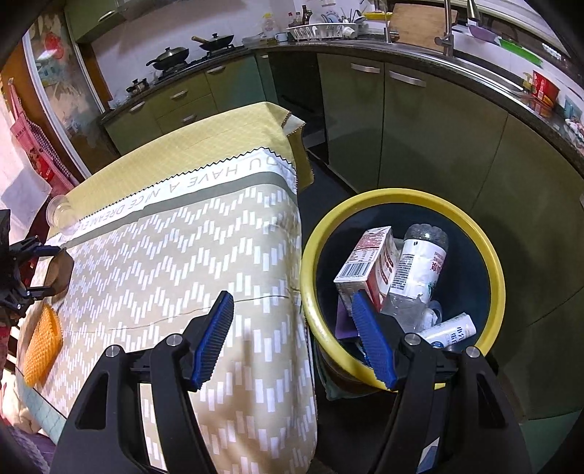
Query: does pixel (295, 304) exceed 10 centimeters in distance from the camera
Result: yes
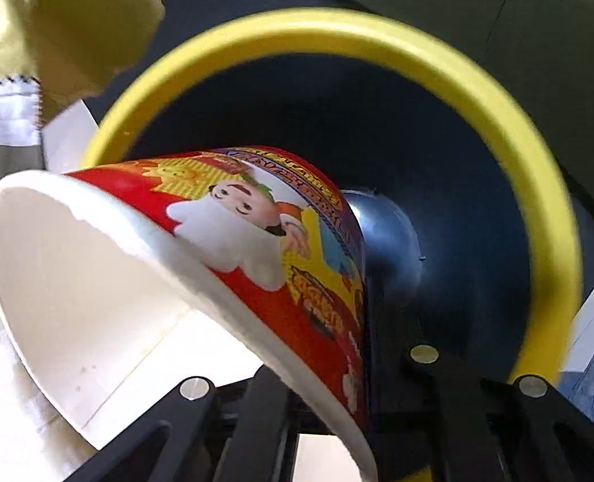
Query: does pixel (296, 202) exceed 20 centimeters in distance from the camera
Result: no
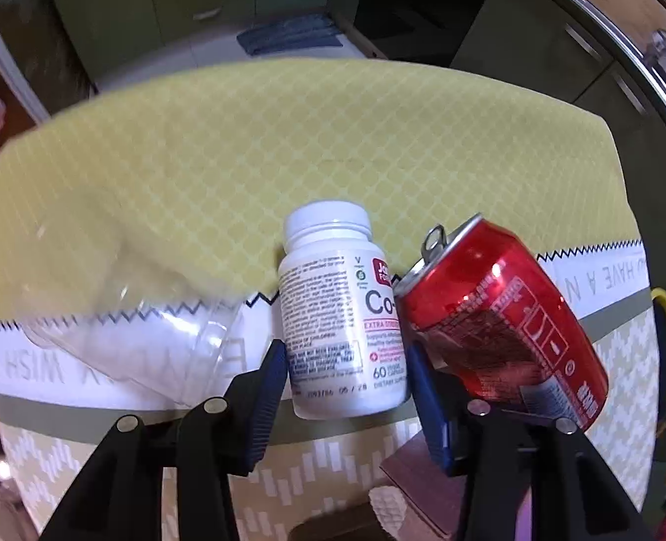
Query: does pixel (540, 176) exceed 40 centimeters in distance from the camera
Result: no
